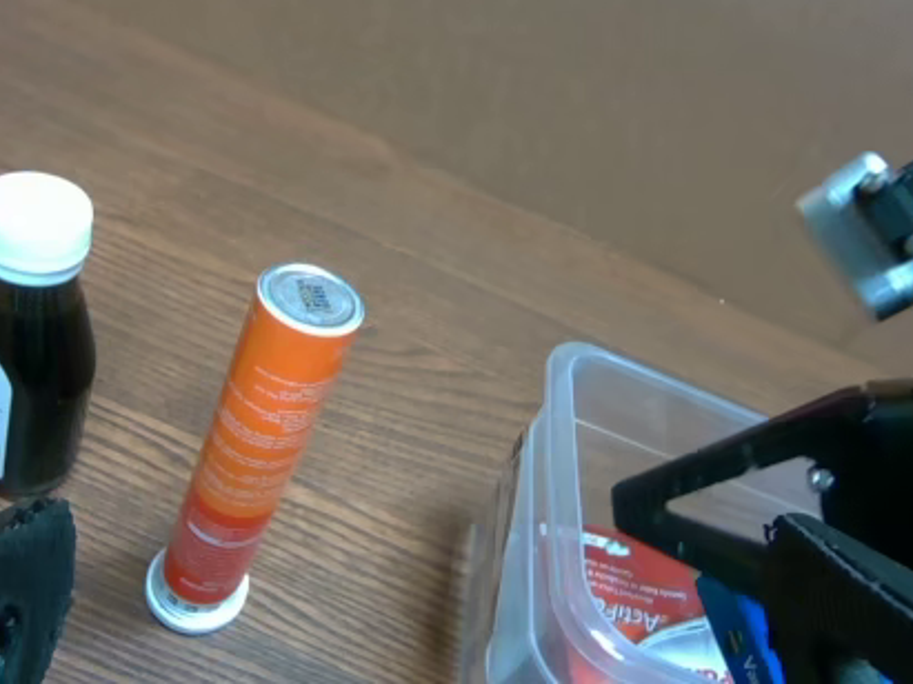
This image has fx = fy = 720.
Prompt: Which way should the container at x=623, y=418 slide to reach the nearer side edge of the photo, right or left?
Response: right

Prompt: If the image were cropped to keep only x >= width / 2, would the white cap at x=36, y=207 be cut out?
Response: yes

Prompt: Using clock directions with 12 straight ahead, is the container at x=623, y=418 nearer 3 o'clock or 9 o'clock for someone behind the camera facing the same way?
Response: 3 o'clock

